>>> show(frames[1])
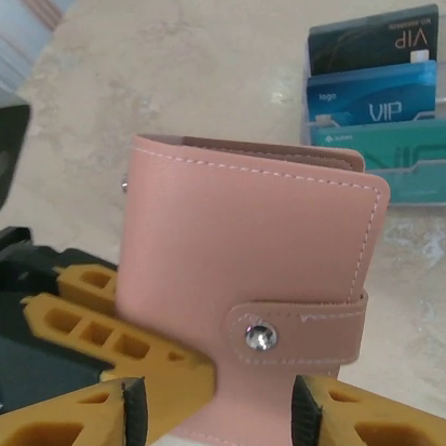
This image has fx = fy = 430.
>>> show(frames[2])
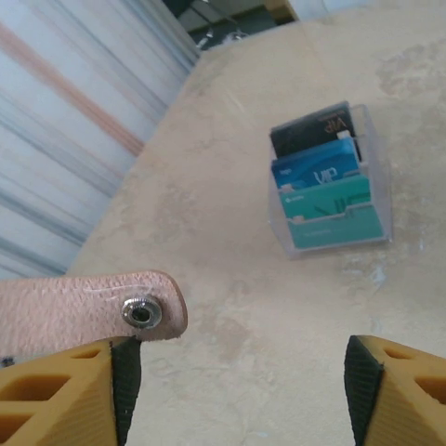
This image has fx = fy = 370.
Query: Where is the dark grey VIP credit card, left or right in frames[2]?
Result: Right
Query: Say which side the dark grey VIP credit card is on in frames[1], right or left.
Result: Right
